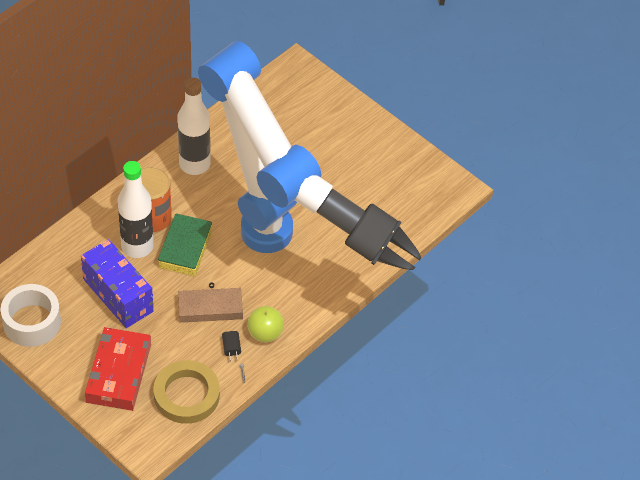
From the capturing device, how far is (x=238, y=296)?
3.399 m

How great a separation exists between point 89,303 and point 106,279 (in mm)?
85

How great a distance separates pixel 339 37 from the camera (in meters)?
4.928

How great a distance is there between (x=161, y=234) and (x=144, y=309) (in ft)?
0.619

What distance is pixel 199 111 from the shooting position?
3.461m

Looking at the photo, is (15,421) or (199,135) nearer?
(199,135)

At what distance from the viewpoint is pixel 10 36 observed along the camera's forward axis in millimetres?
3625

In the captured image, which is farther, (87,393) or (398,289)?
(398,289)

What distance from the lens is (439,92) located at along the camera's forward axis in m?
4.829

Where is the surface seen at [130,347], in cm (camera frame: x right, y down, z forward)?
(-33.4, 18.9, 331.3)

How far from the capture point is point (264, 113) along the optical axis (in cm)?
317.9

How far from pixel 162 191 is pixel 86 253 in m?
0.180

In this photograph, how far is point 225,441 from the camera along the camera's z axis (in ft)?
13.777

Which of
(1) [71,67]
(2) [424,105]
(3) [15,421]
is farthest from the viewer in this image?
(2) [424,105]

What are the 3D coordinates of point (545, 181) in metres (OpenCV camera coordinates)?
(0.560, -0.145, 4.670)

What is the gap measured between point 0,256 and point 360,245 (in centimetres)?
121.0

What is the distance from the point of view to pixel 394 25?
16.274 ft
